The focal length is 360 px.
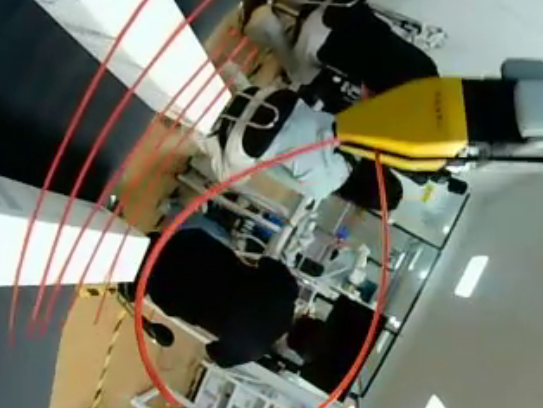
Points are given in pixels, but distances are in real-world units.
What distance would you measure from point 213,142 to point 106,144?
121.3cm

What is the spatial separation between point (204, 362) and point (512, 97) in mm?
4777

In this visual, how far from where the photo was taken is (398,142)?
0.400ft

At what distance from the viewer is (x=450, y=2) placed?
2339mm

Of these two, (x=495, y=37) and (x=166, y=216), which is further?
(x=495, y=37)

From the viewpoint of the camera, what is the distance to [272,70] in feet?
8.072

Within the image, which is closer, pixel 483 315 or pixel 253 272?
pixel 253 272

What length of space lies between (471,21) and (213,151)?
229.6cm

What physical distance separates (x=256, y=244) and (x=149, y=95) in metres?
2.804

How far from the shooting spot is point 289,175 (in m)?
1.516

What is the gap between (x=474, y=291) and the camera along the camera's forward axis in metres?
3.864

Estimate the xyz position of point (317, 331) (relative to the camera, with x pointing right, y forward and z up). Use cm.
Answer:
(19.5, 158.3, -57.6)

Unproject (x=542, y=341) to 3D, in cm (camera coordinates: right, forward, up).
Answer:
(192.1, 195.9, -97.5)

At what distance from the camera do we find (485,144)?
0.109 m

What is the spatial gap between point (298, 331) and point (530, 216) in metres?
3.304

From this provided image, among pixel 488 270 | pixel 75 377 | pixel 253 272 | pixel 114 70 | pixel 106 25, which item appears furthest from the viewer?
pixel 488 270

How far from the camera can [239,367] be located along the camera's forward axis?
4.587 m

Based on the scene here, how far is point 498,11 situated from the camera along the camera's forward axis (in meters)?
2.084

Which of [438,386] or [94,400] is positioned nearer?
[94,400]

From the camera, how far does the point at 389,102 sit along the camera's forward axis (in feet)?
0.409

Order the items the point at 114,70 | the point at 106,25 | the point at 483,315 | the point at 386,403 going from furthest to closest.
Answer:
the point at 386,403
the point at 483,315
the point at 114,70
the point at 106,25

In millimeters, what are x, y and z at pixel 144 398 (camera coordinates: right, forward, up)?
(-1226, 2749, -1592)

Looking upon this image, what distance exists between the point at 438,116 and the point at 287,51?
1.967m
